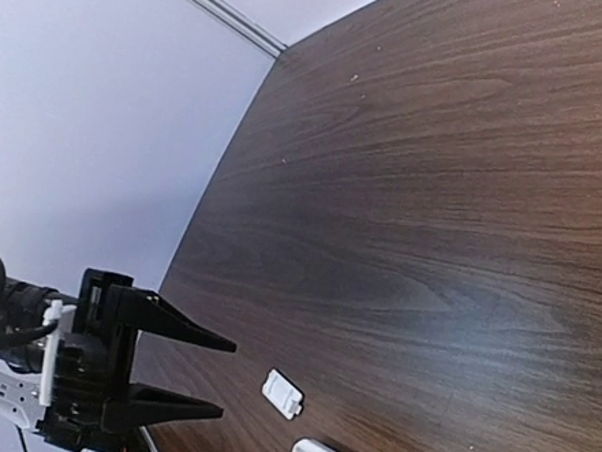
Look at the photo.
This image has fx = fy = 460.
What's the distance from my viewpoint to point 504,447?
20.5 cm.

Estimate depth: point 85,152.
77.1 cm.

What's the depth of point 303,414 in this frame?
34.3 cm.

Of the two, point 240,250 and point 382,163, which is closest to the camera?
Point 382,163.

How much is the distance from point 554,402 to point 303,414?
20.3 cm.

